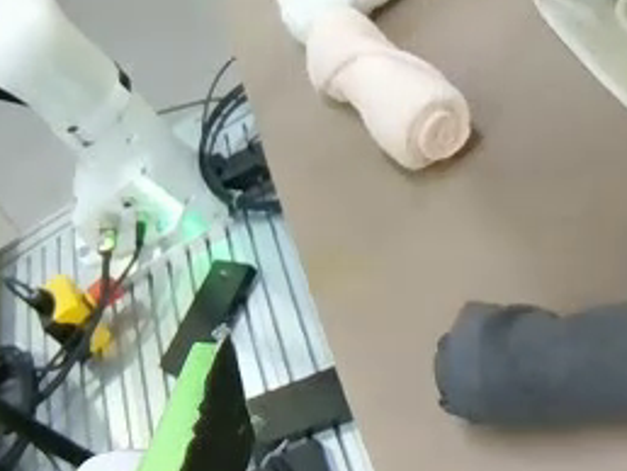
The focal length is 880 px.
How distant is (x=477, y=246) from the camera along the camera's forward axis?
707 mm

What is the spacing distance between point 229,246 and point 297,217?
0.868 feet

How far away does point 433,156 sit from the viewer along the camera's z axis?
0.764m

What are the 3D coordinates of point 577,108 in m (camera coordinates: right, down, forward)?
(0.229, -0.110, 0.738)

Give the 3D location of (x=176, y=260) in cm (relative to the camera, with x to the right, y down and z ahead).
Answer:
(-17.3, 3.4, 110.5)

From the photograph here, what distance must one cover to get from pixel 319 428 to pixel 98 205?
0.445 meters

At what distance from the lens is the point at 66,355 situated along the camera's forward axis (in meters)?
1.059

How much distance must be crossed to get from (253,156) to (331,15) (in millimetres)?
290

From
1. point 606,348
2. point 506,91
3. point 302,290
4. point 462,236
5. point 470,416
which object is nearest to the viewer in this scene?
point 606,348

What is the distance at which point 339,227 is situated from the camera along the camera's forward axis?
0.800 meters

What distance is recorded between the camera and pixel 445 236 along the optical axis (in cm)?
72.9

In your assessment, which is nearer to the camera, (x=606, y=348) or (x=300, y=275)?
(x=606, y=348)

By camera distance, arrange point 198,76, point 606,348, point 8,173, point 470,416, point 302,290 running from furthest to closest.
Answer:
1. point 8,173
2. point 198,76
3. point 302,290
4. point 470,416
5. point 606,348

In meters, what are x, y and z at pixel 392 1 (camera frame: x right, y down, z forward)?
(0.086, -0.262, 0.962)

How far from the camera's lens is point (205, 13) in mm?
3043

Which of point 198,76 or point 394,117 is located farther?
point 198,76

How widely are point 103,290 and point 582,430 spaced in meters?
0.675

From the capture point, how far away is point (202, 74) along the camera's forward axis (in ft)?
9.229

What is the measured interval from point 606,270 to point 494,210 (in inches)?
4.75

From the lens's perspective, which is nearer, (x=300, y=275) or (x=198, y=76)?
(x=300, y=275)

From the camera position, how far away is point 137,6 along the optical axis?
337.3cm

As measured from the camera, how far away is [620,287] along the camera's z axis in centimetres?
61.6

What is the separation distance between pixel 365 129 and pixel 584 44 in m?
0.230
